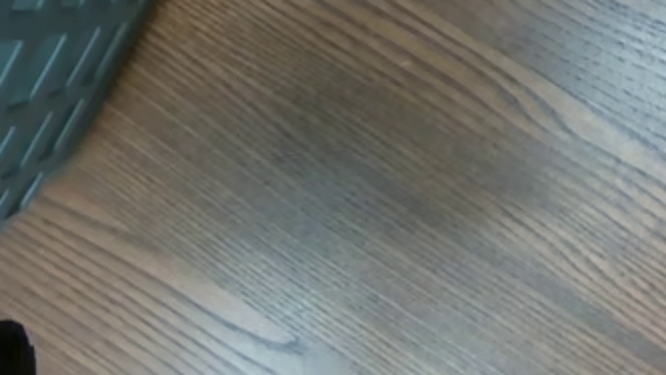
Estimate the camera's range to the spot at (63, 233). Report lengths in inches. No need to be exact.
13 in
i need the depth for the spot at (259, 35)
Report lengths in inches. No need to be exact.
11 in
Which lies at a shorter distance from the camera: the spot at (37, 53) or the spot at (201, 259)?
the spot at (37, 53)
How far back from the lens is the spot at (382, 145), in inches? No need to be exact.
11 in
